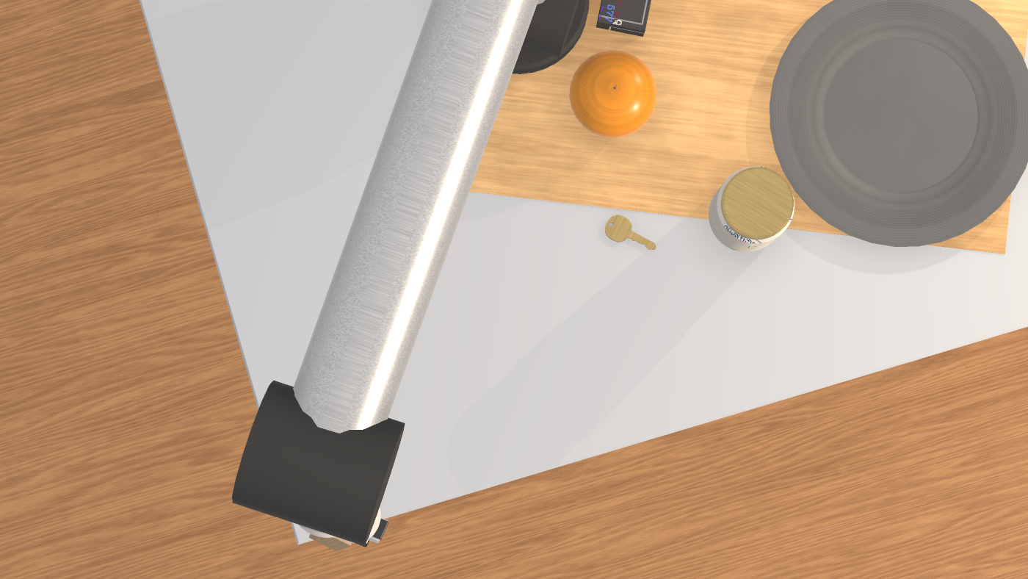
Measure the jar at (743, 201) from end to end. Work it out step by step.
Real size ≈ 6.9 cm
Endpoints: (724, 182), (778, 236)
Apparent size = √((778 − 724)² + (236 − 182)²) = 76 px
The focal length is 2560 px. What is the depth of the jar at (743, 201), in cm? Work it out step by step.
Distance = focal length × real size / apparent size = 2560 × 6.9 / 76 = 232.4 cm
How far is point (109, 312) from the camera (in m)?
3.188
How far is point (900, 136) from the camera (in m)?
2.435
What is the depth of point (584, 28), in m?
2.443
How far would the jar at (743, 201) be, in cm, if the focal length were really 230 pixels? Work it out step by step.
Distance = focal length × real size / apparent size = 230 × 6.9 / 76 = 20.9 cm
